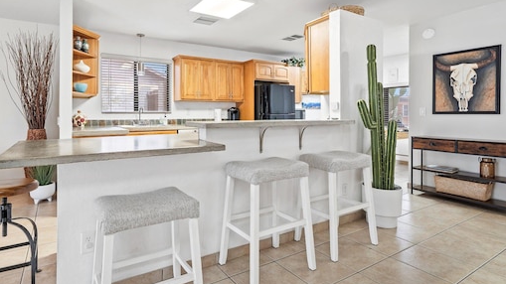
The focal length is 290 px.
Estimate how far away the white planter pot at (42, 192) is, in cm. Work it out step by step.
Opposite edges: (29, 195), (55, 188)
Real size ≈ 32.9 cm
Size in pixels = √((55 - 29)² + (195 - 188)²) = 27 px
Distance = focal length × real size / size in pixels = 290 × 32.9 / 27 = 353.4 cm
